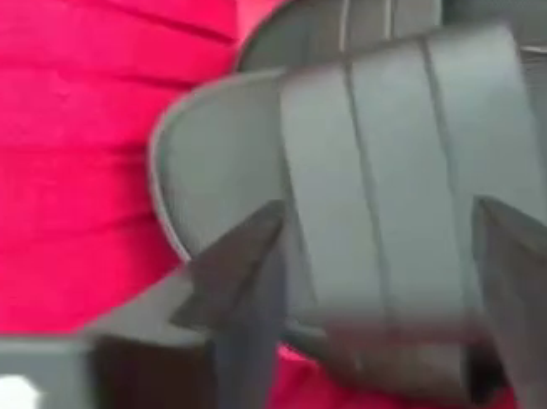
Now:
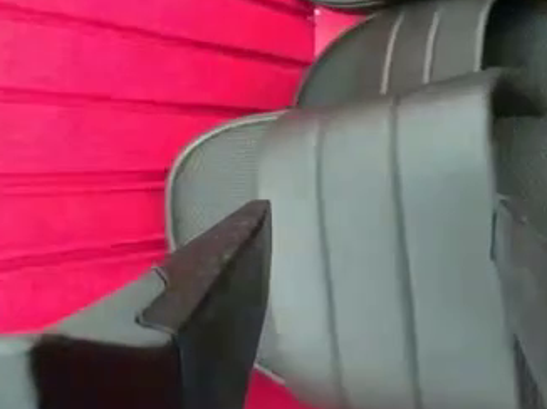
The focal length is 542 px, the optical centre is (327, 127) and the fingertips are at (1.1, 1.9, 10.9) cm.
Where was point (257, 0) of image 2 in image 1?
out of view
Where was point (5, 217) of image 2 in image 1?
out of view
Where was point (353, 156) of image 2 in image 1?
[389, 97]
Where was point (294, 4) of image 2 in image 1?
out of view
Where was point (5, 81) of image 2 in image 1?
out of view
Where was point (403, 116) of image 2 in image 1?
[436, 53]
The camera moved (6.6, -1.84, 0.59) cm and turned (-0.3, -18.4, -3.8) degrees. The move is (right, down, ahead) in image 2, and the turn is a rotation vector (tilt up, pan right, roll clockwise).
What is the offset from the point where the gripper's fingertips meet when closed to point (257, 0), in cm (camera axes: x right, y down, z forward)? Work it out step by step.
In image 1: out of view, so can't triangulate
Depth by eye ≈ 30.6 cm
Right of the camera = (x − centre x) × depth / focal length = (257 − 327) × 30.6 / 542 = -4.0 cm
Down from the camera = (y − centre y) × depth / focal length = (0 − 127) × 30.6 / 542 = -7.2 cm
From the fingertips = (right, down, depth) − fingertips = (-4.0, -7.2, 30.6) − (1.1, 1.9, 10.9) = (-5.1, -9.1, 19.7) cm
Between the fingers? no
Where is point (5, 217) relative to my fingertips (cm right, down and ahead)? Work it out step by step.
In image 1: out of view, so can't triangulate
Depth by eye ≈ 20.9 cm
Right of the camera = (x − centre x) × depth / focal length = (5 − 327) × 20.9 / 542 = -12.4 cm
Down from the camera = (y − centre y) × depth / focal length = (217 − 127) × 20.9 / 542 = 3.5 cm
From the fingertips = (right, down, depth) − fingertips = (-12.4, 3.5, 20.9) − (1.1, 1.9, 10.9) = (-13.5, 1.6, 10.0) cm
Between the fingers? no
